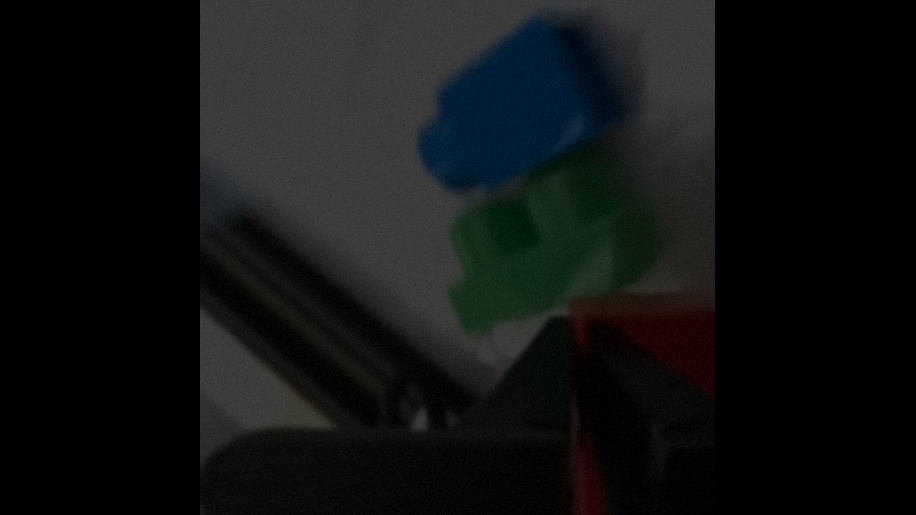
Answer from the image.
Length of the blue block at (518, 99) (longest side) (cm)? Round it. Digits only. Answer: 6
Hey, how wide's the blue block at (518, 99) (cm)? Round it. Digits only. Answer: 3
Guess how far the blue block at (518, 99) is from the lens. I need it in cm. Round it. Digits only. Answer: 12
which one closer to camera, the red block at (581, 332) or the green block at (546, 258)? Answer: red block
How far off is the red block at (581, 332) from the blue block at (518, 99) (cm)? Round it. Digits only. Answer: 6
